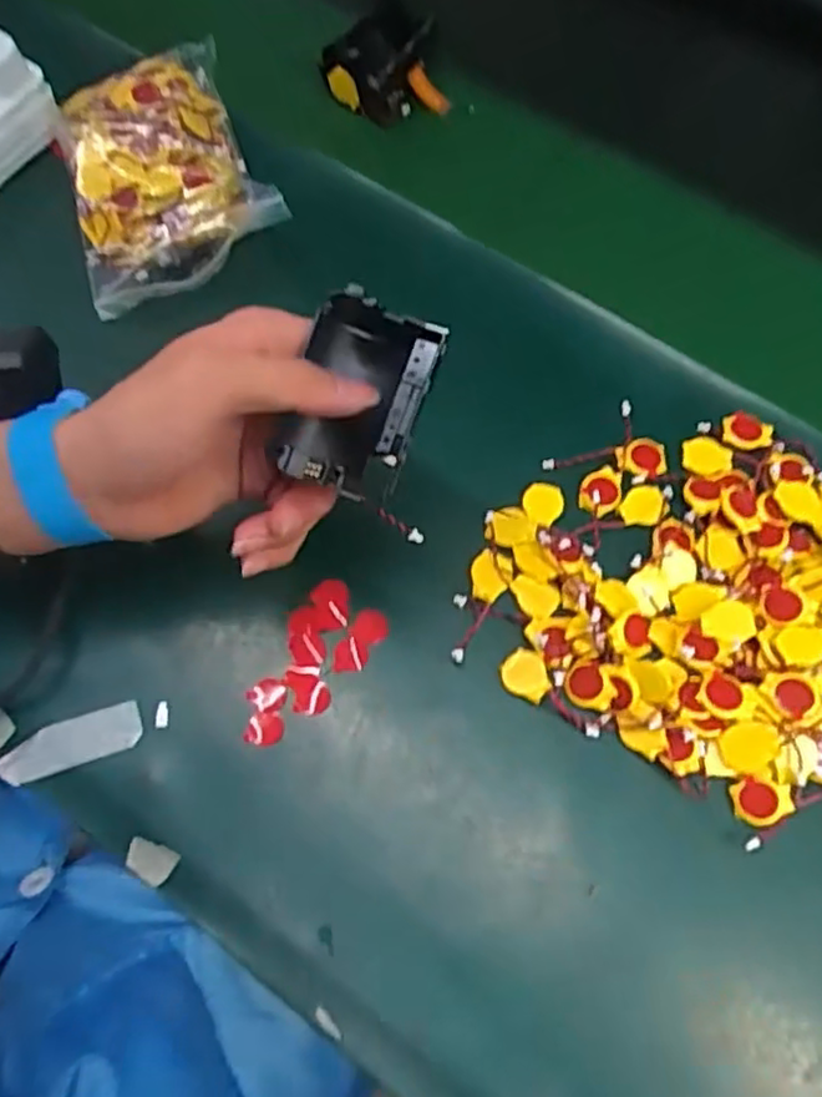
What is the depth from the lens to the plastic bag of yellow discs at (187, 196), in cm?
44.1
